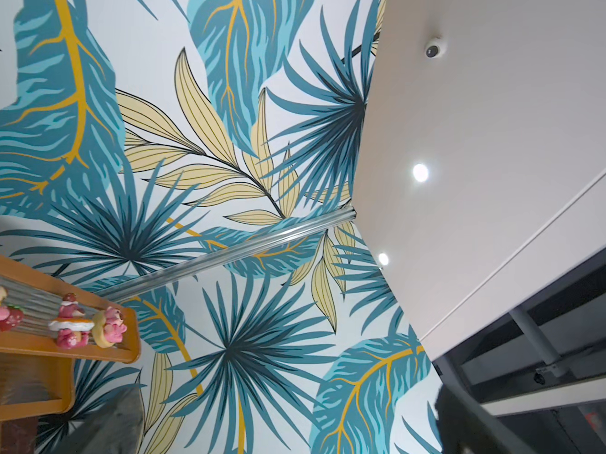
**Question:** What's the distance to point <183, 73> from the camera position (mm)?
**Answer:** Approximately 511 mm.

**Question:** Which has the lower depth value, point <237, 301> or point <411, 425>?
**Answer:** Point <411, 425> is nearer the lens.

**Question:** In this picture, how far from the camera is point <213, 445> (mm)?
**Answer:** Around 701 mm.

**Question:** As seen in the photo, which lies farther from the camera: point <299, 252> or point <390, 400>?
**Answer:** Point <299, 252>.

**Question:** need distance point <237, 301> to point <296, 102>
Measure in mm.
**Answer:** 536 mm

